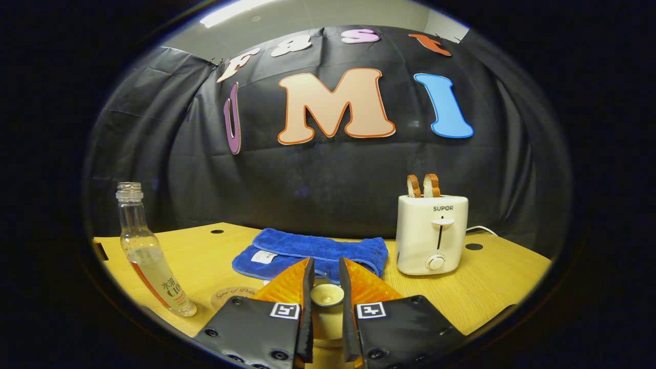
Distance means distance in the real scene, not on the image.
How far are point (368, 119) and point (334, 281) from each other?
0.477m

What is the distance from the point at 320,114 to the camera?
0.468 m

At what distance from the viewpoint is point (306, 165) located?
512 mm

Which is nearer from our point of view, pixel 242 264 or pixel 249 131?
pixel 242 264

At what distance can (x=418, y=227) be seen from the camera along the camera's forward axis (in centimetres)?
24.0

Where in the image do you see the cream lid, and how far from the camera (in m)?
(327, 296), 0.098 m

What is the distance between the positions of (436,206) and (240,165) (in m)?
0.656

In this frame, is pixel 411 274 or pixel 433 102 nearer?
pixel 411 274

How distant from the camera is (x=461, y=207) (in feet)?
0.673

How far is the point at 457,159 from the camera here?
1.249 ft

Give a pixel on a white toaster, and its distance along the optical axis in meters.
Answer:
(431, 233), 0.225 meters

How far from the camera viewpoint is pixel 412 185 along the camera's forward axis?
317mm

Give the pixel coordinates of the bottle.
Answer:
[149, 256]

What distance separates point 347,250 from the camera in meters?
0.317

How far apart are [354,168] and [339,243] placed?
0.247 m

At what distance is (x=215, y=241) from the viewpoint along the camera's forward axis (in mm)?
433

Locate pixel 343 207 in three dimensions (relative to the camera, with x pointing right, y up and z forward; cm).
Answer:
(4.6, -6.7, 50.4)

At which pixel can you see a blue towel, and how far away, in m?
[312,251], 0.330 m

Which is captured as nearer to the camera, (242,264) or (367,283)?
(367,283)

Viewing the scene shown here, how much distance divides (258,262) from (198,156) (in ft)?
2.484

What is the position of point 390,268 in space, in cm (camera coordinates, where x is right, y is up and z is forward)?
(13.5, -19.6, 29.6)
